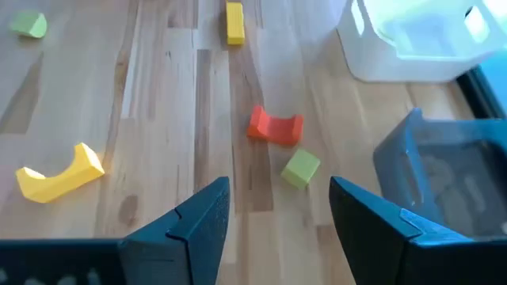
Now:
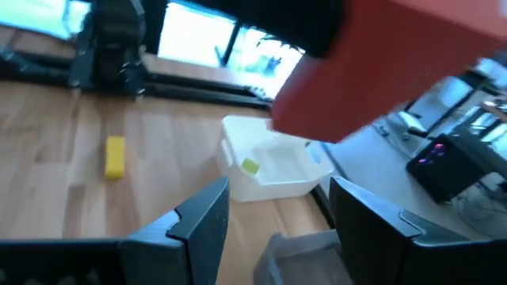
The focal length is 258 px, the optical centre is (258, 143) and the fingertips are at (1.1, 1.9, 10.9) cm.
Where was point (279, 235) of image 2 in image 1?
[418, 113]
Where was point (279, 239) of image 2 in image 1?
[417, 118]
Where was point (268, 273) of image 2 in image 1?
[399, 150]
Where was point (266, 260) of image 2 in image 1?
[398, 137]
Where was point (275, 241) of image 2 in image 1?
[412, 119]
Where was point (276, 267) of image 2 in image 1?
[412, 144]
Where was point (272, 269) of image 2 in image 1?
[407, 146]
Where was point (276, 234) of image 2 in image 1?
[414, 111]
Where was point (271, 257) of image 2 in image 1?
[406, 134]
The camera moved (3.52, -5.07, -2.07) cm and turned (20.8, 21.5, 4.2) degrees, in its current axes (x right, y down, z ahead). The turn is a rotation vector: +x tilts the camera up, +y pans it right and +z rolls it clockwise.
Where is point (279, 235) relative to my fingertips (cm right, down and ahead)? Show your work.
Same point in image 1: (418, 113)
Lens distortion: small
With the camera's turn undone = (418, 113) rotated by (-20.8, -21.5, -4.2) degrees = (307, 200)
Shift in y = 200 - 235 = -35 px
Pixels from centre = 200 - 143 = 57 px
Depth = (focal length * move down - pixels from centre * move ahead) / shift = (258 * (-5.07) - 57 * (-2.07)) / (-35) = (-1308.06 - (-117.99)) / (-35) = -1190.07 / (-35) = 34.0 cm
Right of the camera ≈ 2.7 cm
Down from the camera ≈ 12.3 cm
Offset = (right, down, depth) - fingertips = (2.7, 12.3, 34.0) - (1.1, 1.9, 10.9) = (1.6, 10.4, 23.1) cm
If I closed now, would that point be between the fingertips? no
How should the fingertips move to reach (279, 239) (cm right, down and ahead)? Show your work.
Same point in image 1: (417, 118)
Lens distortion: small
With the camera's turn undone = (417, 118) rotated by (-20.8, -21.5, -4.2) degrees = (307, 204)
Shift in y = 204 - 239 = -35 px
Pixels from centre = 204 - 143 = 61 px
Depth = (focal length * move down - pixels from centre * move ahead) / shift = (258 * (-5.07) - 61 * (-2.07)) / (-35) = (-1308.06 - (-126.27)) / (-35) = -1181.79 / (-35) = 33.8 cm
Right of the camera ≈ 2.7 cm
Down from the camera ≈ 12.7 cm
Offset = (right, down, depth) - fingertips = (2.7, 12.7, 33.8) - (1.1, 1.9, 10.9) = (1.6, 10.8, 22.9) cm
If I closed now, would that point be between the fingertips? no
